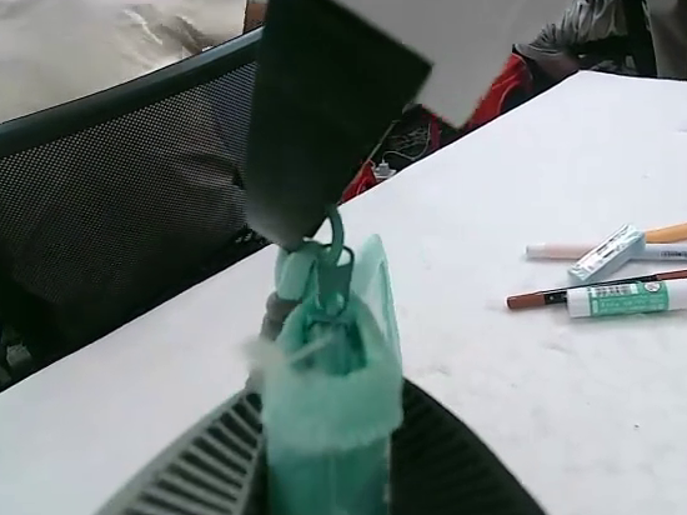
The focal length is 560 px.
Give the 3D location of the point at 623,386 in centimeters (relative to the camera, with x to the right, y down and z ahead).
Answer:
(16.6, 7.7, 33.5)

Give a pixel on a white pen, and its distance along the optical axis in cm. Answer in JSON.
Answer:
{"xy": [556, 250], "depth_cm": 44.9}

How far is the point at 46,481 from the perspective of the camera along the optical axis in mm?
393

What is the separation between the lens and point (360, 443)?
101 mm

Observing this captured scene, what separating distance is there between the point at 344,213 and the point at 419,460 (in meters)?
0.514

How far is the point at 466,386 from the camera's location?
0.366m

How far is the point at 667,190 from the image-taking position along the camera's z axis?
0.485 meters

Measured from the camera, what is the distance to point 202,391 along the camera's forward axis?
1.400ft

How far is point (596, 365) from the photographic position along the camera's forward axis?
35.3cm

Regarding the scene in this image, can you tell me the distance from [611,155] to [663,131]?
6.3 cm

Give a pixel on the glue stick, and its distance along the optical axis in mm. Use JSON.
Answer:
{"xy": [635, 296], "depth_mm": 370}

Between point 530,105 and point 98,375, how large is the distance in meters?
0.575

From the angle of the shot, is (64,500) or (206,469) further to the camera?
(64,500)

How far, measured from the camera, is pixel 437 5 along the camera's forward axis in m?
0.071

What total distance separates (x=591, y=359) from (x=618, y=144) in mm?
303

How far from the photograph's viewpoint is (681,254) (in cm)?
39.8

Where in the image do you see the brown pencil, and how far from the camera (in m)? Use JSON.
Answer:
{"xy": [536, 296], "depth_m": 0.407}

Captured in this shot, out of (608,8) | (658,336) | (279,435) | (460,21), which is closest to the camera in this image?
(460,21)

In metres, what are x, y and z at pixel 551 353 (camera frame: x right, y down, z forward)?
(0.137, 0.063, 0.371)

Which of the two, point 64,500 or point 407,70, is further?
point 64,500

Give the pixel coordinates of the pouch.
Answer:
[326,340]
